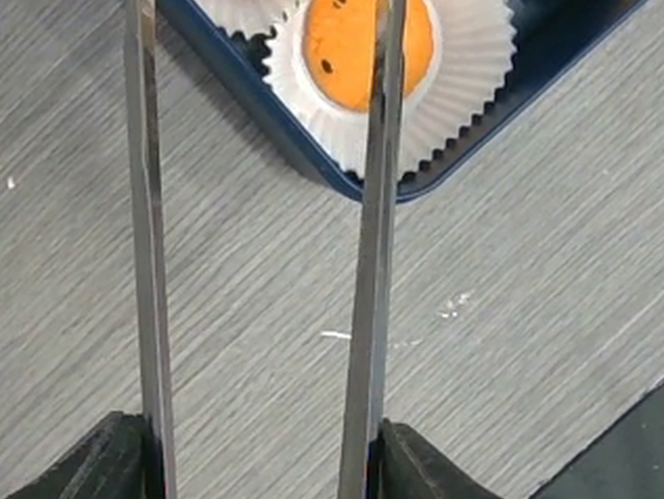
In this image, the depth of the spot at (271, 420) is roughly 288 millimeters.
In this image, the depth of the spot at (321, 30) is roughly 257 millimeters.
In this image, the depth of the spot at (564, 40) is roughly 253 millimeters.
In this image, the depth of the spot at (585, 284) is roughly 308 millimeters.
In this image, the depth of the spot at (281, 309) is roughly 282 millimeters.
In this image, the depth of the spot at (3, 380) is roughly 263 millimeters.
